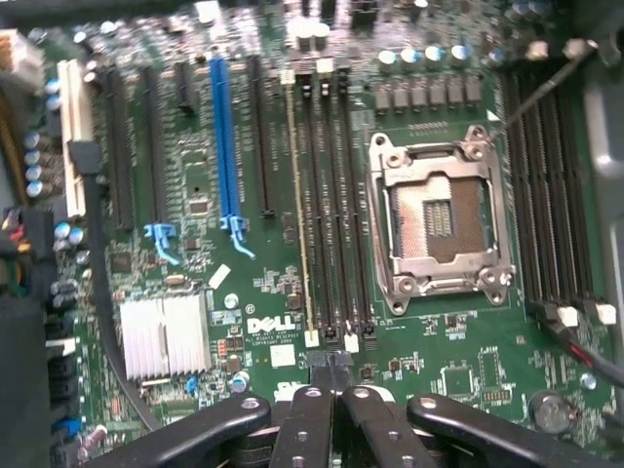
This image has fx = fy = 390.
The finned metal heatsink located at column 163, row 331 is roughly 5 centimeters across.
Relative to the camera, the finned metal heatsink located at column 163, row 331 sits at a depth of 21 centimeters.
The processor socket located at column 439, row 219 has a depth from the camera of 22 centimeters.
